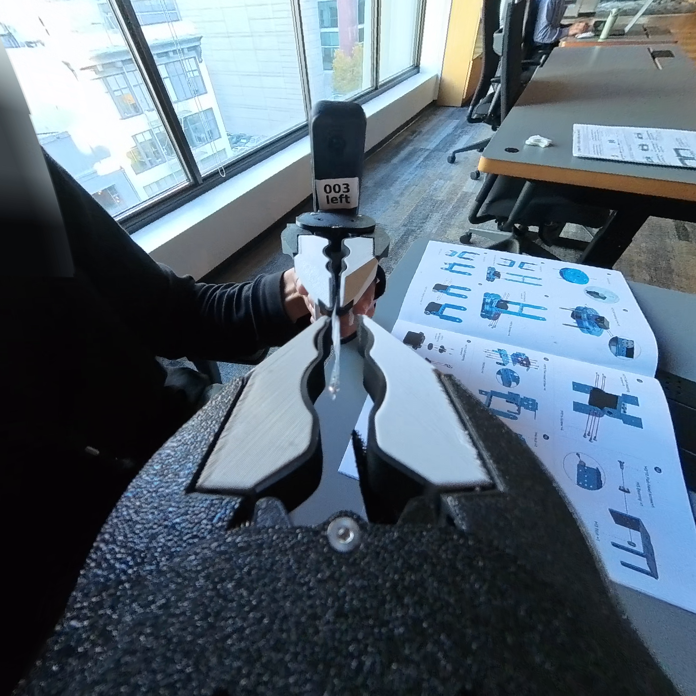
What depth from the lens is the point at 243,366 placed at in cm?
126.3

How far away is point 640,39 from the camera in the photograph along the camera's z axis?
2272mm

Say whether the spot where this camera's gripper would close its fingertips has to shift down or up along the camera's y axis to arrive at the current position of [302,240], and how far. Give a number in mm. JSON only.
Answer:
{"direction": "up", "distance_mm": 71}

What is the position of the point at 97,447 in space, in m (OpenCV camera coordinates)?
(-0.268, 0.107, 0.312)

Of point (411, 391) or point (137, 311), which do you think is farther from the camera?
point (137, 311)

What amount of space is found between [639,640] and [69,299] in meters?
0.408

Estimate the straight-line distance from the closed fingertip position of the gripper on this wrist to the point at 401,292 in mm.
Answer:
298

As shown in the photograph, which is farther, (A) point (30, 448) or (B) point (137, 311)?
(B) point (137, 311)

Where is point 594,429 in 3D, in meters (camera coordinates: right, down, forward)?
(0.241, 0.080, 0.286)

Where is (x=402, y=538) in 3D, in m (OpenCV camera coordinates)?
(0.010, 0.033, 0.051)

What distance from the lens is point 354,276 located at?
0.628ft

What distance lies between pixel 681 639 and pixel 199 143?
232.4cm

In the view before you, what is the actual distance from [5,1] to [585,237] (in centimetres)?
274.9

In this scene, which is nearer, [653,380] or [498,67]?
[653,380]

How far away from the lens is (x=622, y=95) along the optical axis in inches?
39.59

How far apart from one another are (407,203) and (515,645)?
8.089ft

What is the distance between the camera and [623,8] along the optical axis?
8.761 feet

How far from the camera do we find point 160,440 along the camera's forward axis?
39.3cm

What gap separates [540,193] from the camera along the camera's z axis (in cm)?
115.6

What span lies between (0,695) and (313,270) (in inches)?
18.81

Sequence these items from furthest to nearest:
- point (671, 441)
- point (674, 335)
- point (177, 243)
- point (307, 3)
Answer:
point (307, 3)
point (177, 243)
point (674, 335)
point (671, 441)

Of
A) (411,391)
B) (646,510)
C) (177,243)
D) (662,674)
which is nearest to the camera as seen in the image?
(662,674)

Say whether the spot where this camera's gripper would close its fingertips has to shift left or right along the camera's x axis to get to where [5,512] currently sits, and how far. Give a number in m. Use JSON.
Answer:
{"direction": "left", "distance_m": 0.287}

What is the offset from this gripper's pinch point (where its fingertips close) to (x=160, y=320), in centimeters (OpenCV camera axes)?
(-24.7, -2.1, 23.2)

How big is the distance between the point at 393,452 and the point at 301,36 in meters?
2.895

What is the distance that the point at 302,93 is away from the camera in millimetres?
2205

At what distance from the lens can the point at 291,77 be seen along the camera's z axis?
2074mm
